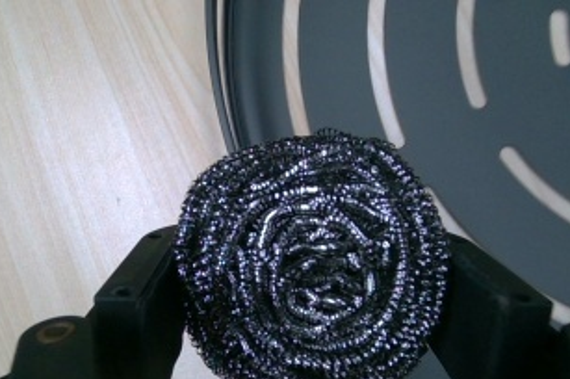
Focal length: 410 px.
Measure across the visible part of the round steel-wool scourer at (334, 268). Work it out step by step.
Real size: about 4.6 cm
Edges: (188, 293), (446, 250)
Apparent size = sqrt((446 - 188)^2 + (293 - 250)^2) = 262 px
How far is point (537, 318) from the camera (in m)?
0.06
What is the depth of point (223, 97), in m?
0.20
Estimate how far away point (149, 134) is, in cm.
20.2
